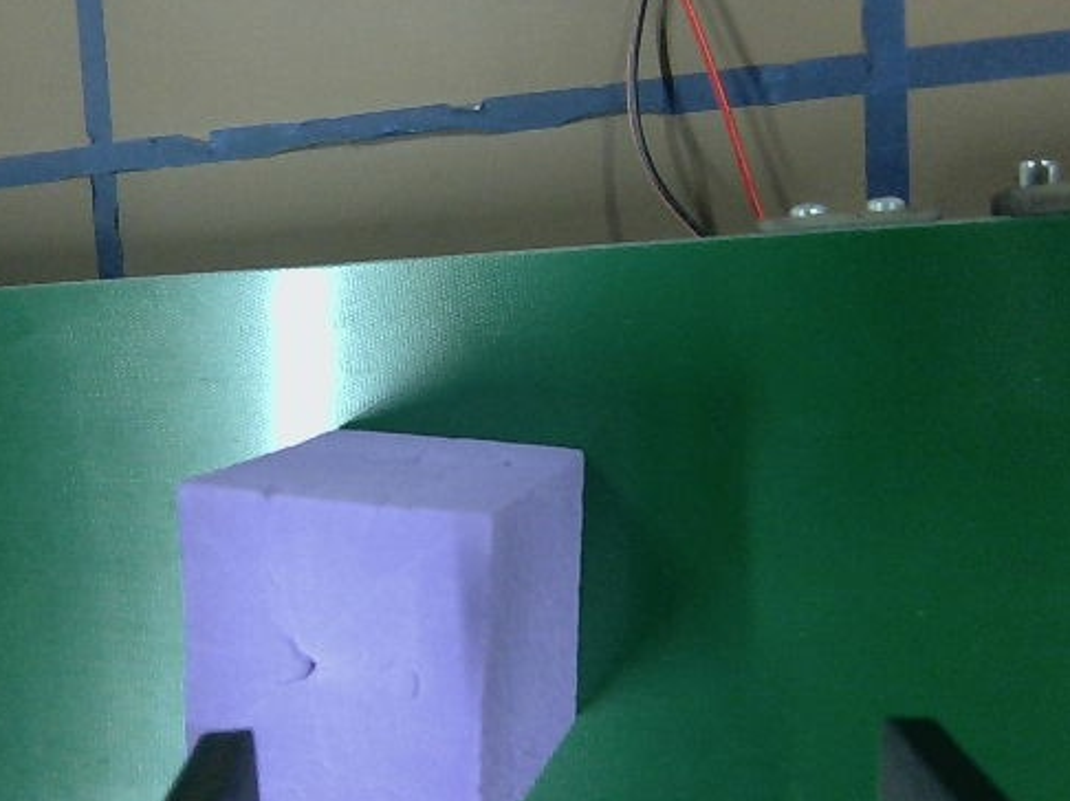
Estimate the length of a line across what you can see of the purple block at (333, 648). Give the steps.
Actual span ≈ 8.0 cm
Opposite edges: (185, 645), (579, 653)
Apparent span = √((579 − 185)² + (653 − 645)²) = 394 px
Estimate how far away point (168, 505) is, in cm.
25.3
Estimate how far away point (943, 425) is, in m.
0.194
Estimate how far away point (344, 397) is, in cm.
23.5
